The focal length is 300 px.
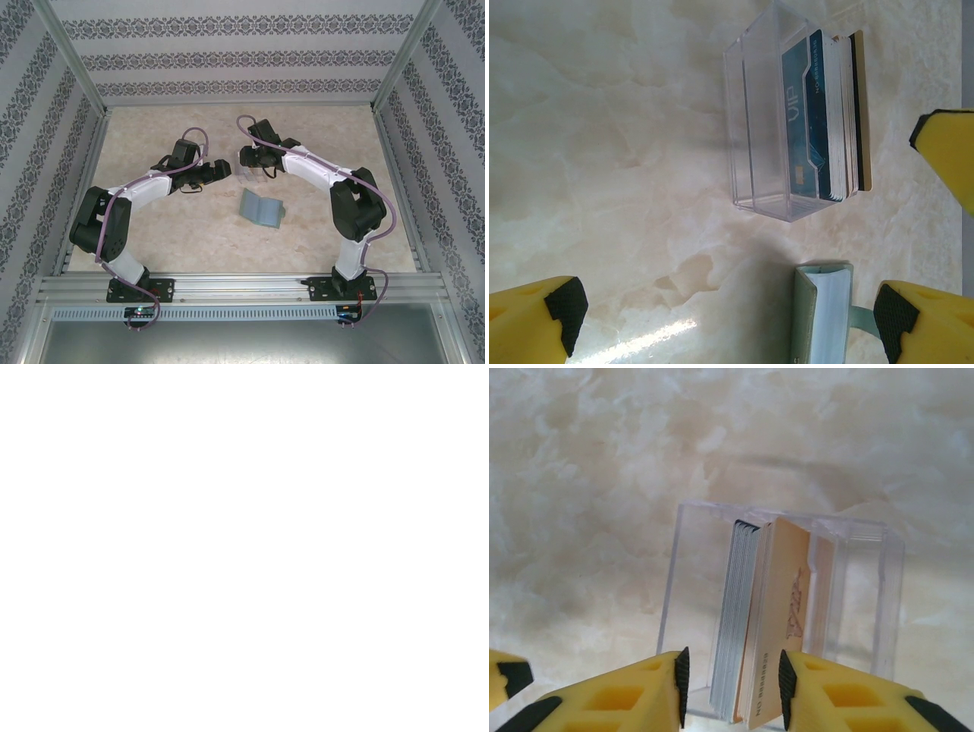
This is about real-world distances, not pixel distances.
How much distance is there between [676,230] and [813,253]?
0.138 m

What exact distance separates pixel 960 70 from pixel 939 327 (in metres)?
0.644

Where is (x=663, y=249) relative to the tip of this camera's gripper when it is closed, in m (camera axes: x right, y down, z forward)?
(-0.037, 0.003, 0.076)

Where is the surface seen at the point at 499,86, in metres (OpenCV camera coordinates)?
(-0.094, -0.041, 0.122)

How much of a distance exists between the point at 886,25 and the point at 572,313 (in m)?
0.413

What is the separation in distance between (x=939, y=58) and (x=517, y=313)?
0.593 m

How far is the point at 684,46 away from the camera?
177 mm

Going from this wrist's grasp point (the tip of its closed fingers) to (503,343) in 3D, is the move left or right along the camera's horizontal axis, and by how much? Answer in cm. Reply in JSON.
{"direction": "left", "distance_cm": 4.8}

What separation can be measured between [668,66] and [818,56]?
3.24 inches

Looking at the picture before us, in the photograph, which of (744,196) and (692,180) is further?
(744,196)

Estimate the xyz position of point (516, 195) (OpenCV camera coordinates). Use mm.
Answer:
(-90, 5, 126)

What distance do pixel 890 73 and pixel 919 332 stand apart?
0.357m

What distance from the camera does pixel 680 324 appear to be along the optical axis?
17.7cm

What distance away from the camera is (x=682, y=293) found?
178 millimetres

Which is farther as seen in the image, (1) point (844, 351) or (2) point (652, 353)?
(1) point (844, 351)

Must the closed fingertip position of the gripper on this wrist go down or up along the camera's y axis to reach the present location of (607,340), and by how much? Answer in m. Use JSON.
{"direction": "down", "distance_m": 0.045}

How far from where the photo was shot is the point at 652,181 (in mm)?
165

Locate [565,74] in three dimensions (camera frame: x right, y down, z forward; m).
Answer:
(-0.075, -0.051, 0.138)

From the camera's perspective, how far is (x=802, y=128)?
0.167m

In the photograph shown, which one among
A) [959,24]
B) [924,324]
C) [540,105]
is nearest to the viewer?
[924,324]

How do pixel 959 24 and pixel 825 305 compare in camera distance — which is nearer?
pixel 825 305

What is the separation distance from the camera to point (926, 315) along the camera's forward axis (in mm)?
71

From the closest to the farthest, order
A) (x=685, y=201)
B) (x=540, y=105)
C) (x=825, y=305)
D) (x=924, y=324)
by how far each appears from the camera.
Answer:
1. (x=924, y=324)
2. (x=540, y=105)
3. (x=685, y=201)
4. (x=825, y=305)

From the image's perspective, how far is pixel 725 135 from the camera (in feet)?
0.647

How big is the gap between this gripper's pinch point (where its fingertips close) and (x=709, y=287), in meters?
0.102

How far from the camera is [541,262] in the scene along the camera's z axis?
132mm

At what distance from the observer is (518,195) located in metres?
0.127
